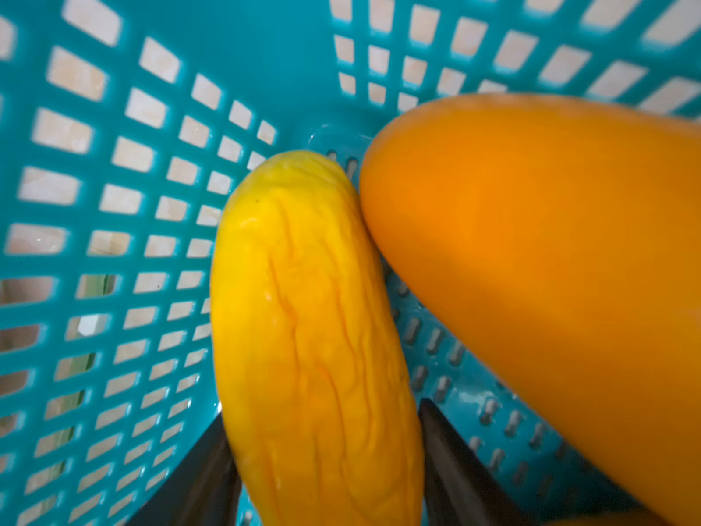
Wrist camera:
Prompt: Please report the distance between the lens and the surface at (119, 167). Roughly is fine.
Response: 0.06 meters.

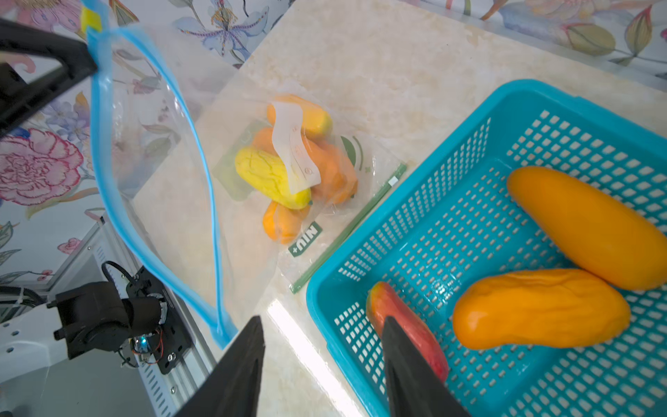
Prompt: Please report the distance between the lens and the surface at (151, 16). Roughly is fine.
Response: 0.45 meters.

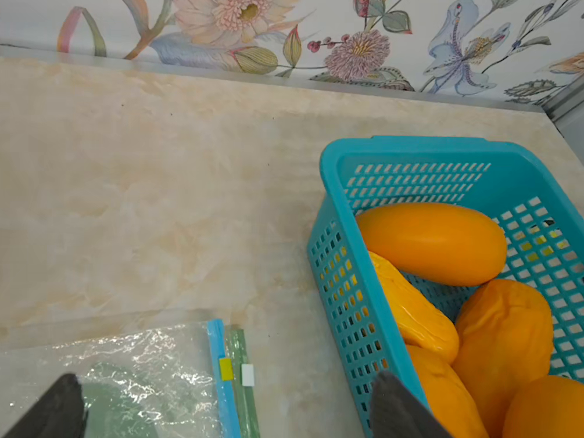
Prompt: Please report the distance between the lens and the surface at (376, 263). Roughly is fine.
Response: 0.34 meters.

